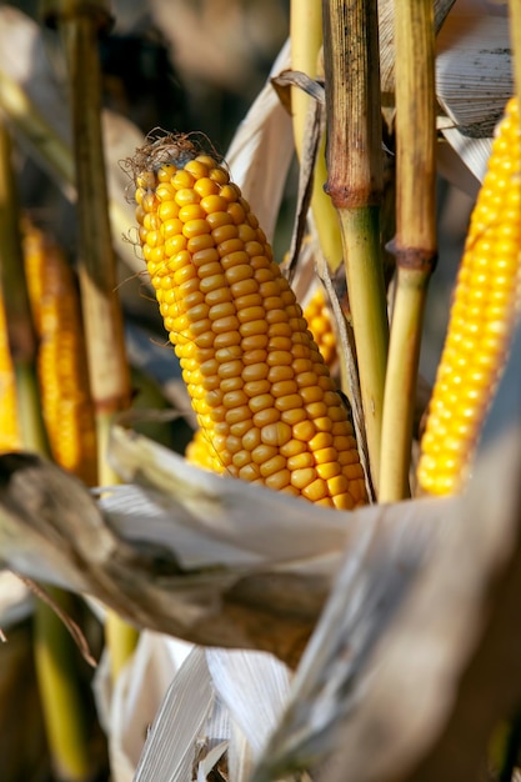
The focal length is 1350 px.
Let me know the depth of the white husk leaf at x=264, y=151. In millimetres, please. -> 613mm
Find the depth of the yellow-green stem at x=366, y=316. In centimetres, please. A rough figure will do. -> 46cm
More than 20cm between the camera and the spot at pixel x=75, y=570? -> yes
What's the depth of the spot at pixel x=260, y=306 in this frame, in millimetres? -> 463mm
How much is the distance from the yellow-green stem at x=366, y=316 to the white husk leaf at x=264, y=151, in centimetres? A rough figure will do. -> 18cm
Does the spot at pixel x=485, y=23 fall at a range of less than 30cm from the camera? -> no
